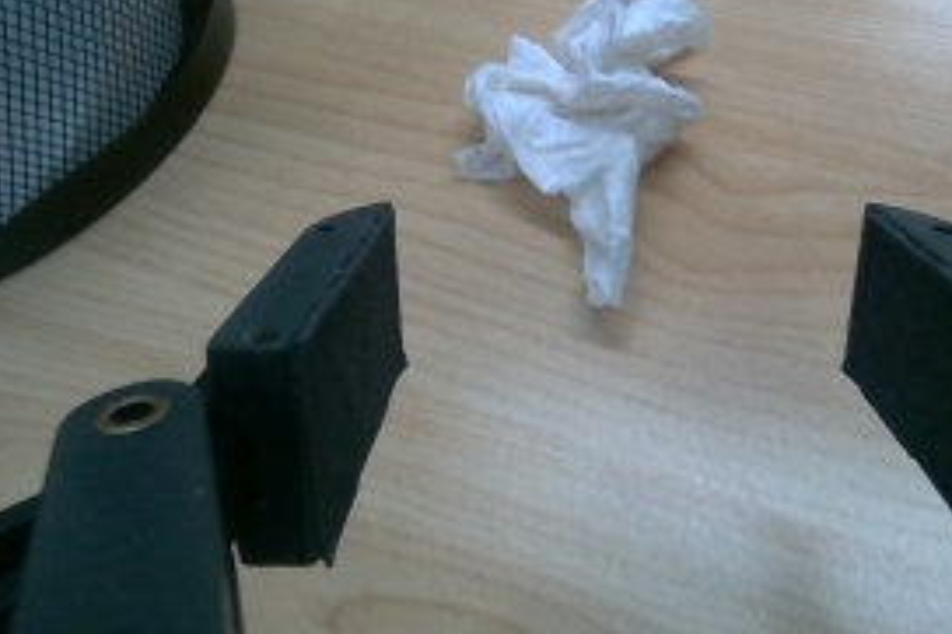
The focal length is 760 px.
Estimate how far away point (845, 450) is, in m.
0.148
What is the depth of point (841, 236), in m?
0.178
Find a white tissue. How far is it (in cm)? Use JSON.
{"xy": [579, 110], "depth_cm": 19.3}
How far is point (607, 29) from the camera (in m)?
0.187
